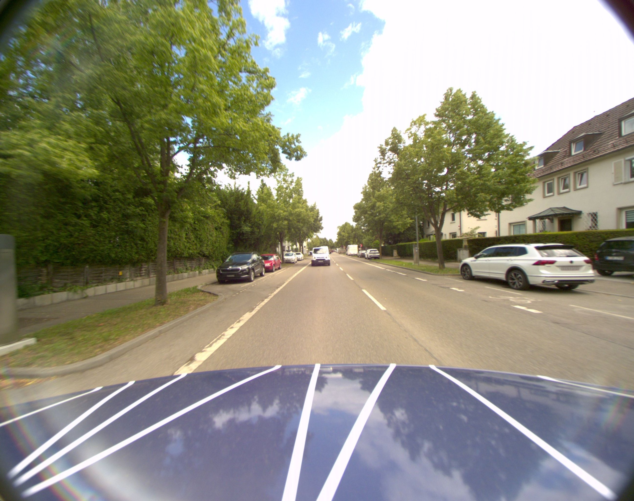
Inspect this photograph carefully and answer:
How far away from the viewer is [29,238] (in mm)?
5986

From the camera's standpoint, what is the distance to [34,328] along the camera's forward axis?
199 inches

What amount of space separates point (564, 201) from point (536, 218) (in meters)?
1.99

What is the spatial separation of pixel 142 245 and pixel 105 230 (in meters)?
1.67

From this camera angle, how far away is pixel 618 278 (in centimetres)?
922

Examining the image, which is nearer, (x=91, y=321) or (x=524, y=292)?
(x=91, y=321)

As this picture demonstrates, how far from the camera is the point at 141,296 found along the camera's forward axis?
342 inches

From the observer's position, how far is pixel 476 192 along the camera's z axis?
1119cm

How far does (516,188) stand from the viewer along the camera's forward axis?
1200 centimetres

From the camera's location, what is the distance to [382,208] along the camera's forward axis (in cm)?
2588

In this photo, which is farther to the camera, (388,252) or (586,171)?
(388,252)

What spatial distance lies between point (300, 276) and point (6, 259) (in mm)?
12002

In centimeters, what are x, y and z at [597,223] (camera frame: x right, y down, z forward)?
(1790, -191, 1429)

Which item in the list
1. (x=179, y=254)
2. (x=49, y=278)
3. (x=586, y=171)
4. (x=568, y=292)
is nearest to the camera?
(x=49, y=278)

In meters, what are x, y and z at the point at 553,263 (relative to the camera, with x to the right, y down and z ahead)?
(7.44, 0.34, 7.04)

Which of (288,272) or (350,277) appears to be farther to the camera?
(288,272)

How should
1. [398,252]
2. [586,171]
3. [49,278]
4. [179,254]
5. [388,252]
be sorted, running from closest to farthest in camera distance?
[49,278] < [179,254] < [586,171] < [398,252] < [388,252]

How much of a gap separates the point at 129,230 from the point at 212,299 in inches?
176

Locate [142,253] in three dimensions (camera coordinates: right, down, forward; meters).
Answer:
(-7.58, 0.01, 9.62)

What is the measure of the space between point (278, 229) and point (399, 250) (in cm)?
1876

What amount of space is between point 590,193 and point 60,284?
27.6m

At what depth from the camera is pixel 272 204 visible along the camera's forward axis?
2155 centimetres

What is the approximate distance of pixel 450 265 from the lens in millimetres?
17873
